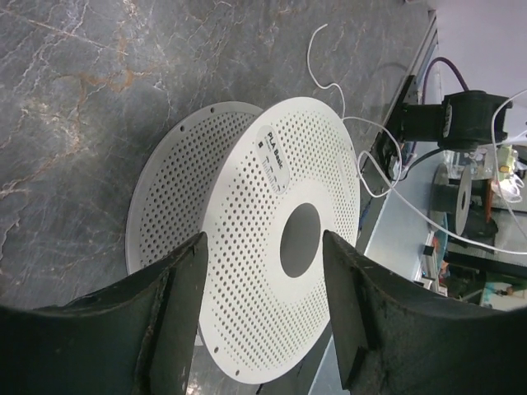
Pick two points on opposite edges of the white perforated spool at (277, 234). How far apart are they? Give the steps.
Real size ≈ 18.3 cm
Opposite edges: (229, 375), (322, 103)
Size in the image = √((322 - 229)² + (375 - 103)²) = 287 px
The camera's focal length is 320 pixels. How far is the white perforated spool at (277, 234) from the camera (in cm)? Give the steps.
Depth = focal length × real size / size in the image = 320 × 18.3 / 287 = 20.4 cm
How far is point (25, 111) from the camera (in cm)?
14.7
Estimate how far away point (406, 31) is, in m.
0.553
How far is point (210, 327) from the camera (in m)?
0.167
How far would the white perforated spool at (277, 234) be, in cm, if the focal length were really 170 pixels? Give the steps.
Depth = focal length × real size / size in the image = 170 × 18.3 / 287 = 10.8 cm
